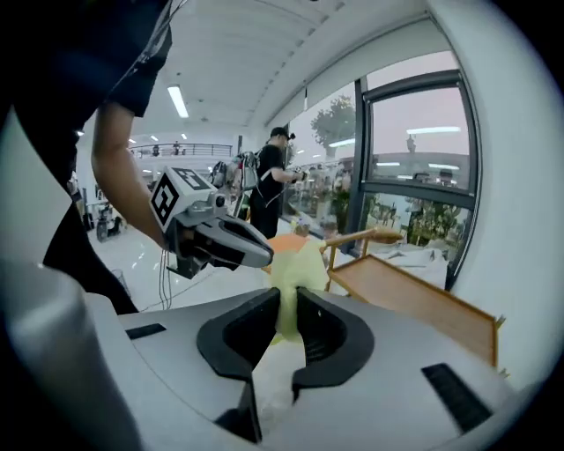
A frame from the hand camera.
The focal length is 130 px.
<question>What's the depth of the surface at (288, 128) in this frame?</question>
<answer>around 2043 mm</answer>
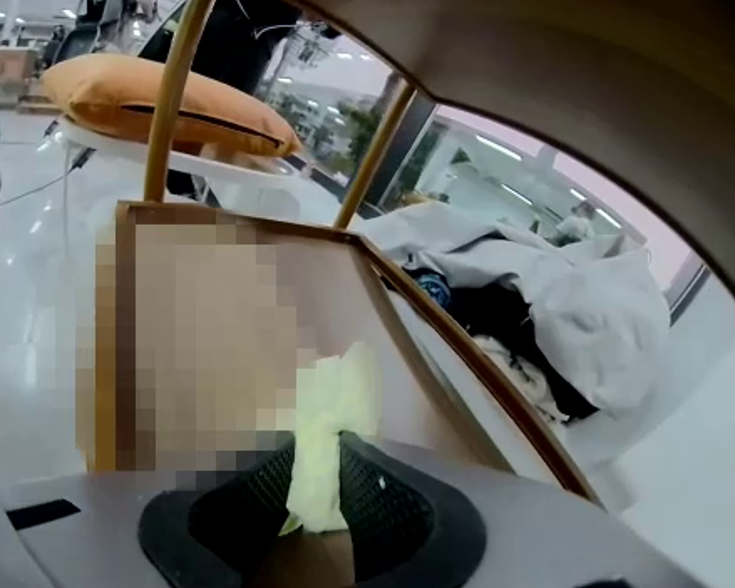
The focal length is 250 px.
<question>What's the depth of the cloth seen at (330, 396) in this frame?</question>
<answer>around 114 mm</answer>
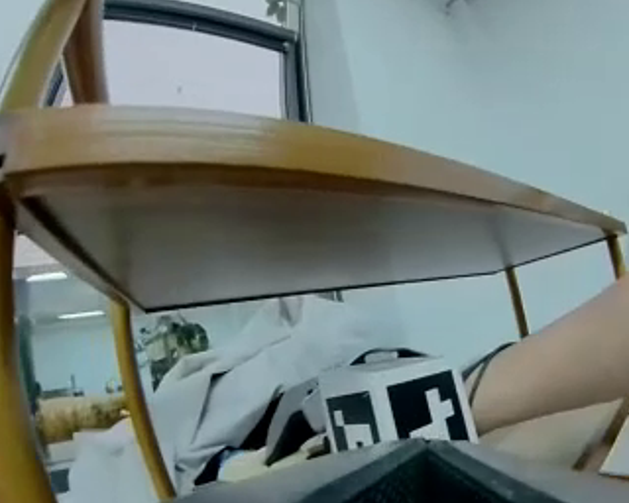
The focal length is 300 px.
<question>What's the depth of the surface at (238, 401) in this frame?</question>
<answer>around 480 mm</answer>
